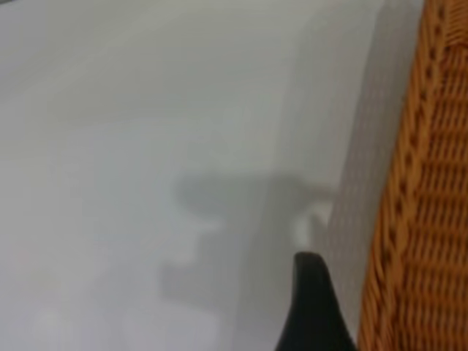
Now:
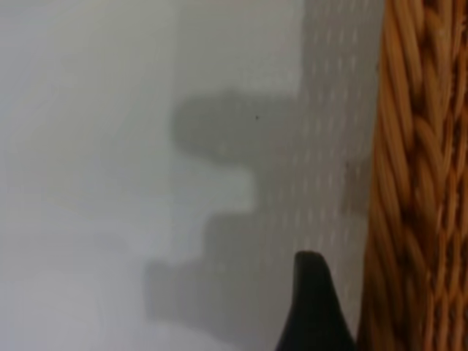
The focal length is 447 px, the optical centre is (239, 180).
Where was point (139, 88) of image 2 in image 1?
[265, 92]
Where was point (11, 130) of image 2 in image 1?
[187, 103]
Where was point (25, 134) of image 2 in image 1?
[195, 106]
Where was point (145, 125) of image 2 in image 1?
[264, 113]
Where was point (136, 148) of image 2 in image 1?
[256, 125]
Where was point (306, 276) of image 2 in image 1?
on the gripper
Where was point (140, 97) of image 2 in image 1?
[264, 98]
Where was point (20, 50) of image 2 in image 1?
[202, 61]
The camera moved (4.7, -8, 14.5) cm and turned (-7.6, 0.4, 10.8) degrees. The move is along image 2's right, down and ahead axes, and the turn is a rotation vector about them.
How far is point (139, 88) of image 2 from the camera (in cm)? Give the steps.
Same point in image 1: (265, 92)
Lens distortion: small
Corrected for the turn = (265, 92) rotated by (7.6, -0.4, -10.8) degrees = (240, 26)
Parallax in x = 240 - 139 = 101 px
Pixels from centre = 240 - 239 = 1 px
Depth = (focal length × move right - pixels from centre × move ahead) / parallax = (447 × 4.7 - 1 × 14.5) / 101 = (2100.9 - 14.5) / 101 = 2086.4 / 101 = 20.7 cm
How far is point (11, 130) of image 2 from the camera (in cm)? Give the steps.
Same point in image 1: (187, 103)
Lens distortion: small
Corrected for the turn = (187, 103) rotated by (7.6, -0.4, -10.8) degrees = (163, 52)
Parallax in x = 163 - 11 = 152 px
Pixels from centre = 163 - 239 = -76 px
Depth = (focal length × move right - pixels from centre × move ahead) / parallax = (447 × 4.7 - (-76) × 14.5) / 152 = (2100.9 - (-1102)) / 152 = 3202.9 / 152 = 21.1 cm
